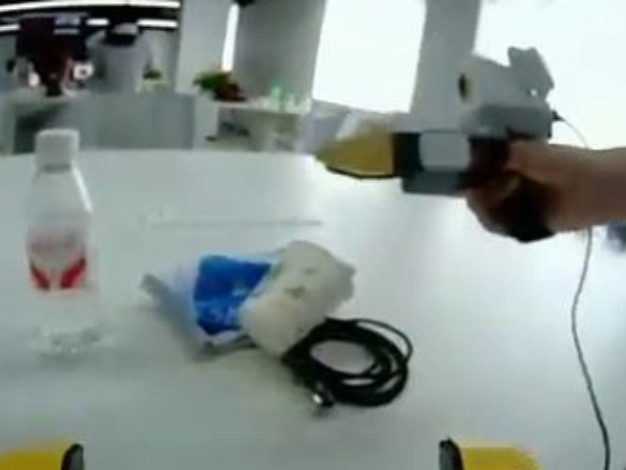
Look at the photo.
How far away from the viewer does the spot at pixel column 46, row 108 sit?

about 52.8 inches

Estimate the camera's range to the spot at pixel column 503, row 205.

about 10.9 inches

The spot at pixel column 460, row 241 and the spot at pixel column 215, row 328: which one is nearer to the camera?

the spot at pixel column 215, row 328

